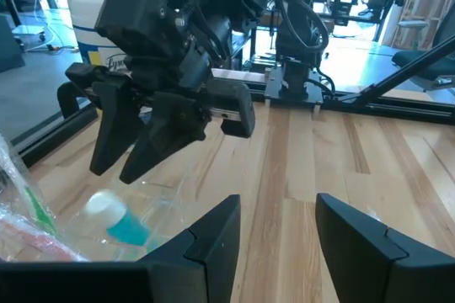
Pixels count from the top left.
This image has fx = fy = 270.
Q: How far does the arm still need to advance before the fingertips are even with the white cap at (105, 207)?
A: around 8.6 cm
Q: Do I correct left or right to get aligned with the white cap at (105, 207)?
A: left
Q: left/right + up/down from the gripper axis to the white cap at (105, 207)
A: left 12.7 cm, down 5.5 cm
